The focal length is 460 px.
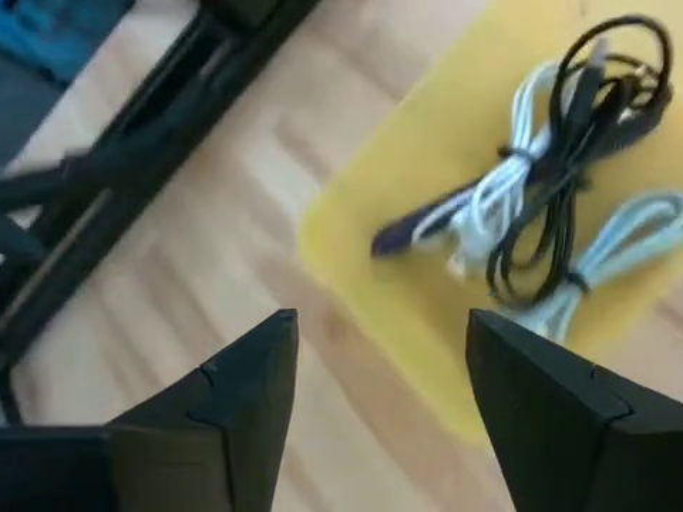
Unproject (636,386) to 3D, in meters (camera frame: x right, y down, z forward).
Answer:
(0.045, 0.020, 0.070)

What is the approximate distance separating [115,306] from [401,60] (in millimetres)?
278

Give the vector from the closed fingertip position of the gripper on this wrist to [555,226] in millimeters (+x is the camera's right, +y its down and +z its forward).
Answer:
(89, -32, 108)

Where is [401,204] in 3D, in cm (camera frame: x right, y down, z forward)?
(3.5, -3.0, 26.8)

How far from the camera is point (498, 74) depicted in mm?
258

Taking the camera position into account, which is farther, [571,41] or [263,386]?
[571,41]

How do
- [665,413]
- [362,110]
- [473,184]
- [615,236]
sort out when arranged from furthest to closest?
1. [362,110]
2. [473,184]
3. [615,236]
4. [665,413]

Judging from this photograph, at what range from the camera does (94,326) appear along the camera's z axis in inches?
14.58

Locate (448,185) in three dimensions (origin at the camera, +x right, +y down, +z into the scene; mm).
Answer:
(60, -39, 258)

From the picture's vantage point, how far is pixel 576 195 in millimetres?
225

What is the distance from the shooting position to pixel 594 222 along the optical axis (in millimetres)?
220

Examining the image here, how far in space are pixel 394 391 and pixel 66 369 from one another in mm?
283

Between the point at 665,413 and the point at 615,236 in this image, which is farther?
the point at 615,236

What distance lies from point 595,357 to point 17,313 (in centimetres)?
43.1

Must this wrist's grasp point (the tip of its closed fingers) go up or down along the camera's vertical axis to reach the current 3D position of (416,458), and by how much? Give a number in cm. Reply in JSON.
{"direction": "down", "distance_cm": 8.3}

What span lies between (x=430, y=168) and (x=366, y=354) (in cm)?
11.1

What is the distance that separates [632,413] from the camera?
0.062 meters

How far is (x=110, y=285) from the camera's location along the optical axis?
1.222 feet

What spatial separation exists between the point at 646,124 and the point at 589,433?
19.9 cm

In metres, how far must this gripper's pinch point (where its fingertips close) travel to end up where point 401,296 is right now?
0.150

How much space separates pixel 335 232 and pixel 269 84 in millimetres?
132

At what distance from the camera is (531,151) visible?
217 millimetres

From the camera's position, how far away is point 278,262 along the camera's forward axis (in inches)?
11.79

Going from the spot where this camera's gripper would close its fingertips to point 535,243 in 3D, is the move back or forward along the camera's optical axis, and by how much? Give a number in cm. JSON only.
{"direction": "forward", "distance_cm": 11.7}

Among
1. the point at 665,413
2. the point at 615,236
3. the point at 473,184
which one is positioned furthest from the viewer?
the point at 473,184

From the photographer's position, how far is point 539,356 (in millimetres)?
81

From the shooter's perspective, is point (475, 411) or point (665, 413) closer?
point (665, 413)
